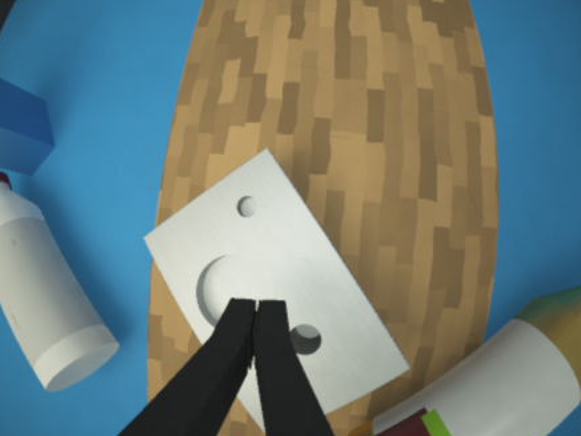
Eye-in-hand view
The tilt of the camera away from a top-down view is 9 degrees.
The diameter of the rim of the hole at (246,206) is 0.011 m.
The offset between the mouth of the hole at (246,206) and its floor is 0.007 m.
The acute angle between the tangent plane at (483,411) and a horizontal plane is 46 degrees.
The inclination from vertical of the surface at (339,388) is 90 degrees.
